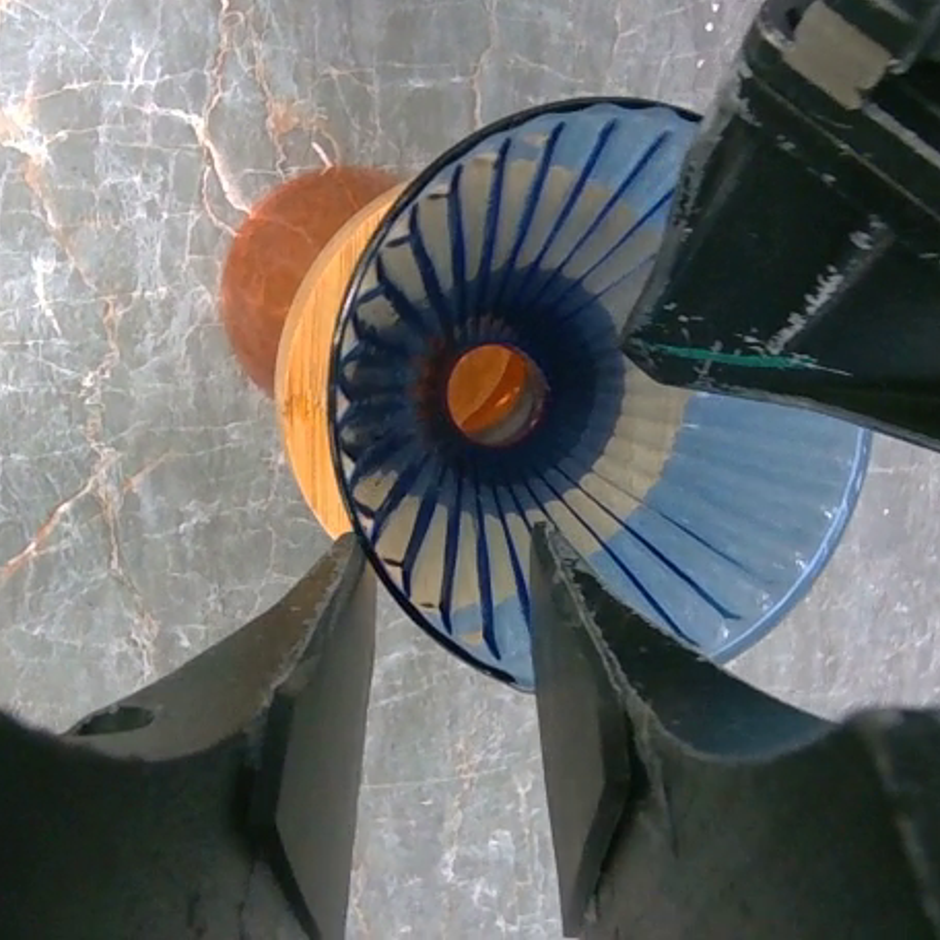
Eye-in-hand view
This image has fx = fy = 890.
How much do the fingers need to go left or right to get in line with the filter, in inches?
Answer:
right: 0.5
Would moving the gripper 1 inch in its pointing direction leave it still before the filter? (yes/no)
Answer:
Yes
